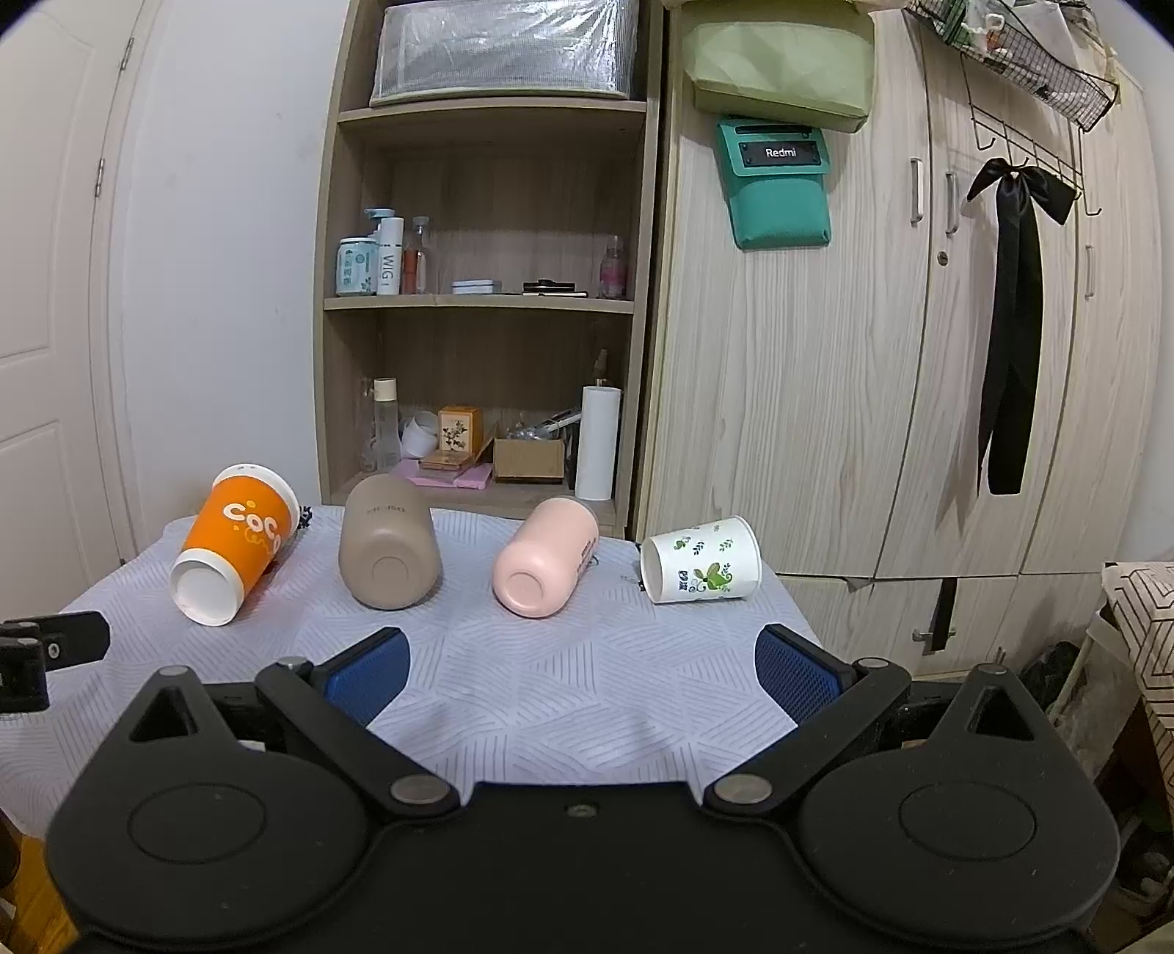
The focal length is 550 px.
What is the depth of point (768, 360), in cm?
65.4
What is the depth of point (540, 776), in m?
0.24
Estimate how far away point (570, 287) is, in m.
0.84
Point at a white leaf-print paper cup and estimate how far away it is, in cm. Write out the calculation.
Pixel: (701, 562)
Endpoints: (641, 564), (761, 555)
Size in pixels = √((761 − 641)² + (564 − 555)²) = 120 px
Actual size ≈ 9.4 cm
Depth = focal length × actual size ÷ size in pixels = 550 × 9.4 ÷ 120 = 43.1 cm
